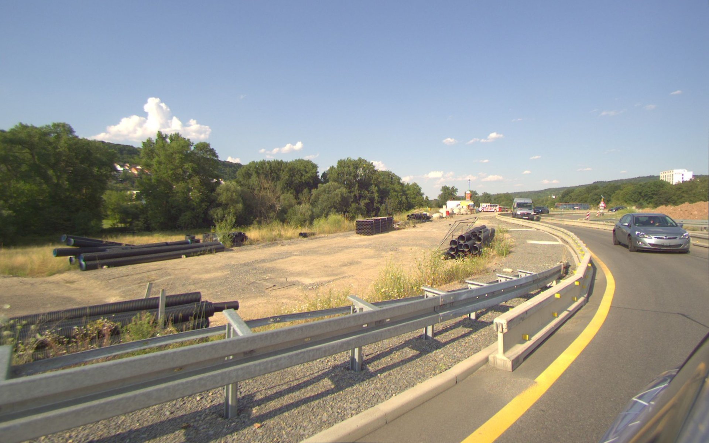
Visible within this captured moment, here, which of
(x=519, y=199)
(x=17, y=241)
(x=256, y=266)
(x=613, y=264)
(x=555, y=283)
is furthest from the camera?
(x=17, y=241)

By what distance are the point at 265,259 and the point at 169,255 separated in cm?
468

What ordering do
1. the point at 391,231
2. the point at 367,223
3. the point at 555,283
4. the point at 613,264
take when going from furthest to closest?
1. the point at 391,231
2. the point at 367,223
3. the point at 613,264
4. the point at 555,283

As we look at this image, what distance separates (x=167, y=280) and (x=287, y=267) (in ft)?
13.6

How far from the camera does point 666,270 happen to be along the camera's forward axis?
9711mm

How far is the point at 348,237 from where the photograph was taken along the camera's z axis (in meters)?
24.9

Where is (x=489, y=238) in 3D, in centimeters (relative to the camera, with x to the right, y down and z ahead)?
(657, 94, 1719)

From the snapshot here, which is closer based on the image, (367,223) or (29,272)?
(29,272)

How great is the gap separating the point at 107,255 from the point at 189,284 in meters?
6.05

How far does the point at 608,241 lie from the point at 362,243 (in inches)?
480

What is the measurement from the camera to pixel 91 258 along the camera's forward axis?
14.6 meters

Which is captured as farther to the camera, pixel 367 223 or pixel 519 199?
pixel 519 199

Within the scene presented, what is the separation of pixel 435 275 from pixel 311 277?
4495 millimetres

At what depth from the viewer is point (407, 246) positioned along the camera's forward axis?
19089 millimetres

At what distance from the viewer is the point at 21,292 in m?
10.8

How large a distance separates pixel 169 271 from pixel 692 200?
74709 mm

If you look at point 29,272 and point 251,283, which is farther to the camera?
point 29,272

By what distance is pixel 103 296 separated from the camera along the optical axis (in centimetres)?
1067

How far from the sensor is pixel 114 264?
15.2 metres

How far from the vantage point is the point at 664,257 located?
12060 mm

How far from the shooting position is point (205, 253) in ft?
60.2

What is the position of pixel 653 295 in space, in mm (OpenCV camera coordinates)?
(5801, 1441, 7013)

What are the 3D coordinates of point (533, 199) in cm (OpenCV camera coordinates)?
(2161, -203, 4301)
